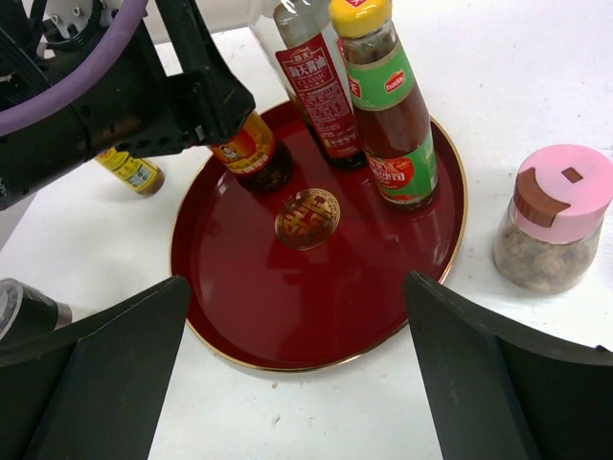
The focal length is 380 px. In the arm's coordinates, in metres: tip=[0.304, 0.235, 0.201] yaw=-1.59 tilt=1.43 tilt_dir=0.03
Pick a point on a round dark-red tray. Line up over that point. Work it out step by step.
Round dark-red tray: at (316, 307)
Spot straight below the gripper: (391, 369)
Gap right in the picture ~ -0.058 m
Gap up in the picture ~ 0.058 m
Picture right, in the arm's axes = (cos(yaw), sin(yaw)) = (cos(-1.59), sin(-1.59)) = (-0.019, -1.000)
Picture up, in the arm's axes = (-sin(yaw), cos(yaw)) = (1.000, -0.019)
Move = gap right * picture right + gap up * picture up = -0.058 * (-0.019, -1.000) + 0.058 * (1.000, -0.019) = (0.059, 0.057) m
Goal = tip + move = (0.304, 0.235) + (0.059, 0.057) = (0.363, 0.292) m
Distance to move = sqrt(0.059**2 + 0.057**2) = 0.082 m
Lined up before moving (within 0.02 m)? 0.082 >= 0.02, so no
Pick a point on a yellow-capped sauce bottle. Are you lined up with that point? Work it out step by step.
Yellow-capped sauce bottle: at (388, 115)
Spot straight below the gripper: (391, 369)
Gap right in the picture ~ 0.043 m
Gap up in the picture ~ 0.128 m
Picture right, in the arm's axes = (cos(yaw), sin(yaw)) = (cos(-1.59), sin(-1.59)) = (-0.019, -1.000)
Picture up, in the arm's axes = (-sin(yaw), cos(yaw)) = (1.000, -0.019)
Move = gap right * picture right + gap up * picture up = 0.043 * (-0.019, -1.000) + 0.128 * (1.000, -0.019) = (0.127, -0.045) m
Goal = tip + move = (0.304, 0.235) + (0.127, -0.045) = (0.431, 0.190) m
Distance to move = sqrt(0.127**2 + (-0.045)**2) = 0.135 m
Lined up (within 0.02 m)? 0.135 >= 0.02, so no
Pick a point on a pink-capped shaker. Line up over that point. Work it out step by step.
Pink-capped shaker: at (556, 216)
Spot straight below the gripper: (391, 369)
Gap right in the picture ~ 0.115 m
Gap up in the picture ~ 0.046 m
Picture right, in the arm's axes = (cos(yaw), sin(yaw)) = (cos(-1.59), sin(-1.59)) = (-0.019, -1.000)
Picture up, in the arm's axes = (-sin(yaw), cos(yaw)) = (1.000, -0.019)
Move = gap right * picture right + gap up * picture up = 0.115 * (-0.019, -1.000) + 0.046 * (1.000, -0.019) = (0.044, -0.116) m
Goal = tip + move = (0.304, 0.235) + (0.044, -0.116) = (0.348, 0.119) m
Distance to move = sqrt(0.044**2 + (-0.116)**2) = 0.124 m
Lined up before moving (within 0.02 m)? 0.124 >= 0.02, so no
